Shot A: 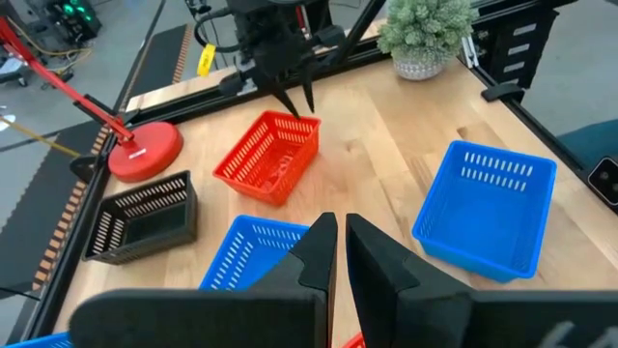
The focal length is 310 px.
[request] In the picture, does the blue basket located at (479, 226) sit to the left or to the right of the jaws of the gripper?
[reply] right
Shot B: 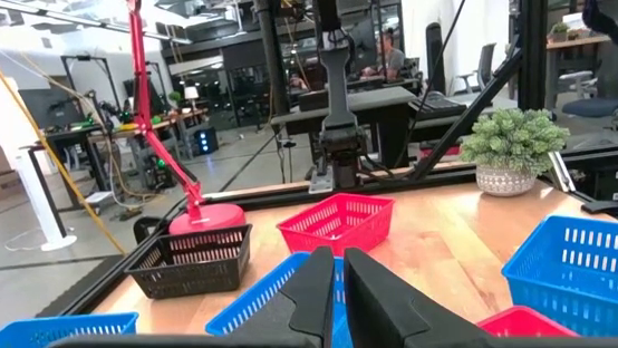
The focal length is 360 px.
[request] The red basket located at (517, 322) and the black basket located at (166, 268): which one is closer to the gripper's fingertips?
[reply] the red basket
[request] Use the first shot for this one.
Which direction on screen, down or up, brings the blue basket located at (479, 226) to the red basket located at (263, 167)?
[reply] up
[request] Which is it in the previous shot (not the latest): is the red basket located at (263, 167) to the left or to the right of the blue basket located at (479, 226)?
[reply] left
